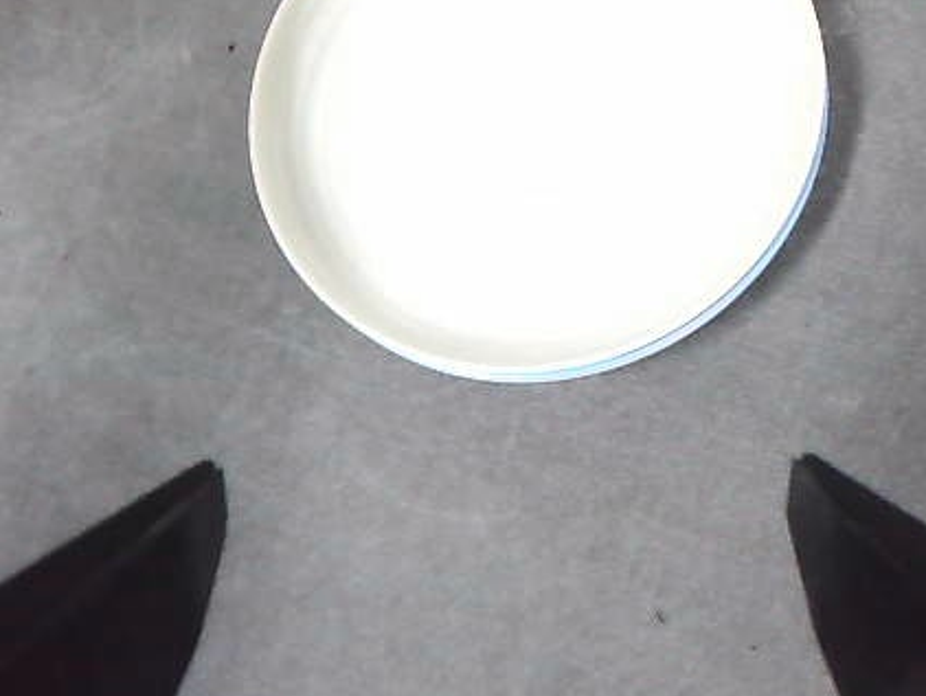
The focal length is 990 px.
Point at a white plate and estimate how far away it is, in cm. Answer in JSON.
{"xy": [540, 91], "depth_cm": 37.6}
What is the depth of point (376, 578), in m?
0.335
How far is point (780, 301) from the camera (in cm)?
33.7
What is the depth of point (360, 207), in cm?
37.2
